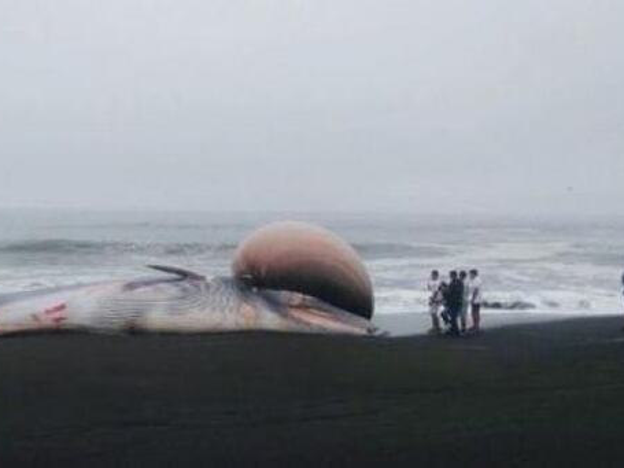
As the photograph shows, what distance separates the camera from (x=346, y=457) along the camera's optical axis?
5527mm

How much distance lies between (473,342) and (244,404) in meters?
5.71

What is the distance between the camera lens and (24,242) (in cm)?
4072

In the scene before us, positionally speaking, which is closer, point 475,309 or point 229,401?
point 229,401

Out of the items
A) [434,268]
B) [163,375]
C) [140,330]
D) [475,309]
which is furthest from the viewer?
[434,268]

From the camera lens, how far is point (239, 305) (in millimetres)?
12141

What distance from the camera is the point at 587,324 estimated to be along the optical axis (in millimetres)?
14866

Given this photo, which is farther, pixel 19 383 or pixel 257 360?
pixel 257 360

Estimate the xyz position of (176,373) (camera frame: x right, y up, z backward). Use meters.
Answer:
(-1.30, -1.34, -8.64)

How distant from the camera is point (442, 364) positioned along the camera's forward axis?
9677 mm

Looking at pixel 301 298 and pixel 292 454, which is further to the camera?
pixel 301 298

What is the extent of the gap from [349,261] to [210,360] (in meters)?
3.75

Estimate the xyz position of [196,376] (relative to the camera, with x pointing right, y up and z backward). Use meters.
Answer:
(-1.09, -1.35, -8.52)

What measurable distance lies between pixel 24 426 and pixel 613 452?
3904 millimetres

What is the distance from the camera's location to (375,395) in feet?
25.2

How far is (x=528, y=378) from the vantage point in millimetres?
8845

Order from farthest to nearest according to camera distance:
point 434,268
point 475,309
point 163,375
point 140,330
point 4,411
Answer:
point 434,268 > point 475,309 > point 140,330 > point 163,375 > point 4,411

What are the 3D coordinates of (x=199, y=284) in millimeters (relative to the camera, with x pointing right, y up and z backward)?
(-1517, -685, -12178)

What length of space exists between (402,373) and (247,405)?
2.22 m

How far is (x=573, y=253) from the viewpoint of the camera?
133 ft

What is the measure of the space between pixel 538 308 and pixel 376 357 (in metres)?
10.2

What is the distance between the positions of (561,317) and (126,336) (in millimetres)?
8516

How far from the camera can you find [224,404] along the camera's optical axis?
7.22 meters
